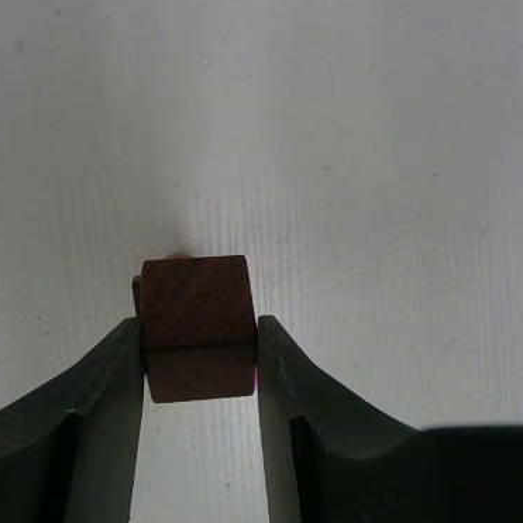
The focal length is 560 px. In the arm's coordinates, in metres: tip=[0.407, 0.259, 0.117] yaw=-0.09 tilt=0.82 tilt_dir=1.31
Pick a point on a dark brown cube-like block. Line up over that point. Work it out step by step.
Dark brown cube-like block: at (198, 317)
Where the gripper would land: (201, 331)
Gap right in the image ≈ -0.001 m
Gap up in the image ≈ 0.004 m
Image right, in the arm's axes = (cos(yaw), sin(yaw)) = (cos(-0.09), sin(-0.09)) = (0.996, -0.090)
Image up, in the arm's axes = (-sin(yaw), cos(yaw)) = (0.090, 0.996)
Move = gap right · image right + gap up · image up = -0.001 · (0.996, -0.090) + 0.004 · (0.090, 0.996) = (-0.001, 0.004) m
Target = tip + move = (0.407, 0.259) + (-0.001, 0.004) = (0.406, 0.263) m
Length of the move = √((-0.001)² + 0.004²) = 0.004 m
Lined up before moving (within 0.02 m)? 0.004 < 0.02, so yes
